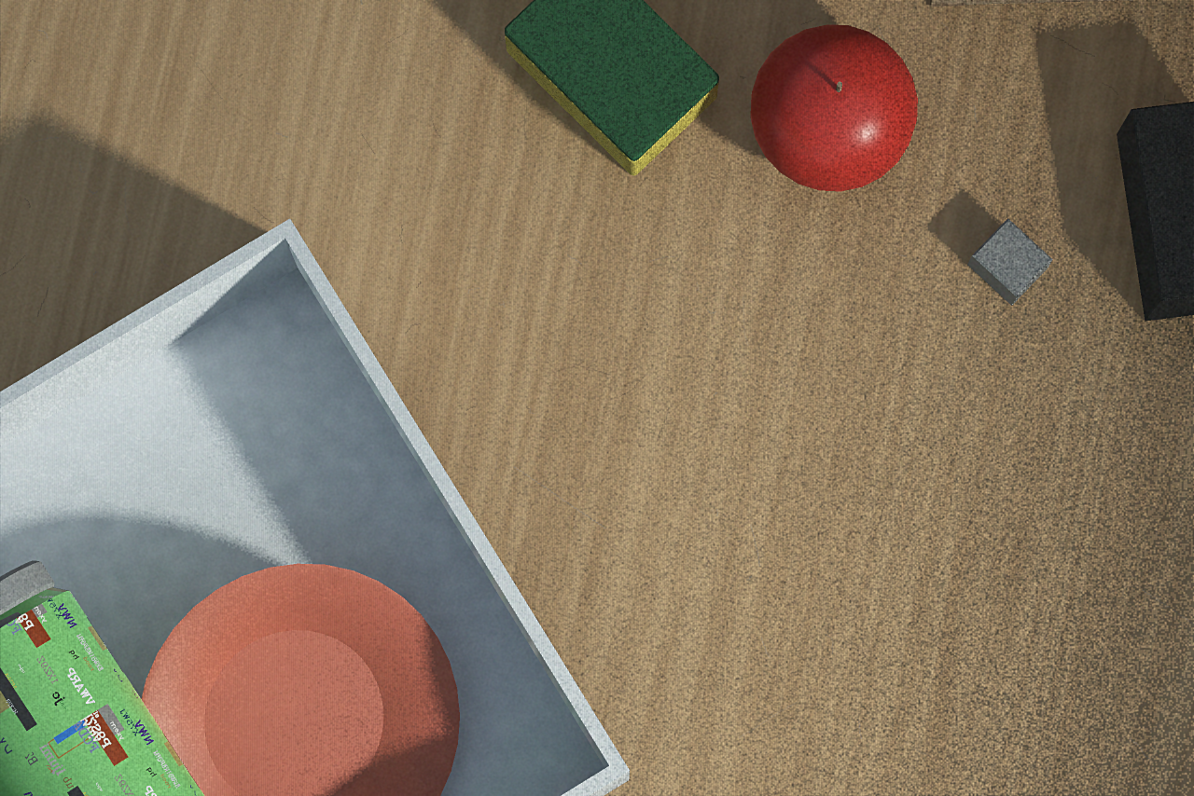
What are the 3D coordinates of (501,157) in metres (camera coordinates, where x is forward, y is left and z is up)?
(1.824, 0.046, 0.117)

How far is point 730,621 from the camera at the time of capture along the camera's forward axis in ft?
5.86

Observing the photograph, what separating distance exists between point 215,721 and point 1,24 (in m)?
0.36

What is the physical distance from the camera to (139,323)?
68.30 inches

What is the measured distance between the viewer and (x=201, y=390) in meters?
1.80

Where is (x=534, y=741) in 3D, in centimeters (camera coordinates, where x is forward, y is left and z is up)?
(177.6, 2.9, -16.2)

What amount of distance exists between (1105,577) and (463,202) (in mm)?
358

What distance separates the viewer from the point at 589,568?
1.79m

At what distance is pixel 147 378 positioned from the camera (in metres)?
1.80

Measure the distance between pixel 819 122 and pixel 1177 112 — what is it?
0.561 ft

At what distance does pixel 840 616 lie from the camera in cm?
178.8

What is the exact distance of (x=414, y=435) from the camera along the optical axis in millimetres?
1726

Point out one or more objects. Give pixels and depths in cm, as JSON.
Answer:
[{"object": "plate", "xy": [307, 689], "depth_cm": 175.4}]

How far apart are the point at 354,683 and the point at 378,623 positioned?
3.2cm

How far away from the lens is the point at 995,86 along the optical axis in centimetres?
182.9
